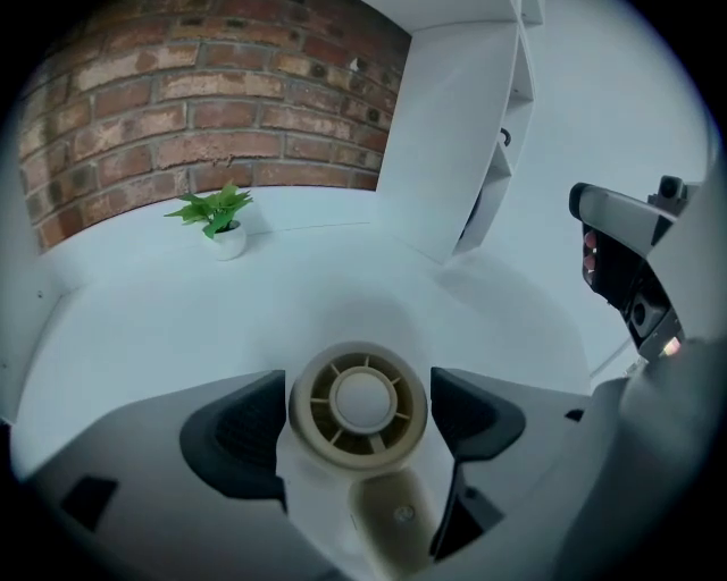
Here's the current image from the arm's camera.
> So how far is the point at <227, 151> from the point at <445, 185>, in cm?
Around 41.9 cm.
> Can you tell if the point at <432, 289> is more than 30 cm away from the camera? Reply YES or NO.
NO
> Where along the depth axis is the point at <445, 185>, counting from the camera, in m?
The depth is 0.276 m.
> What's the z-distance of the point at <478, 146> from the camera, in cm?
Its depth is about 20.7 cm.
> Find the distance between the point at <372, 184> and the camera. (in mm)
Estimated at 494 mm.
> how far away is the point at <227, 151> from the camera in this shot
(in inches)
About 8.7 in from the camera.
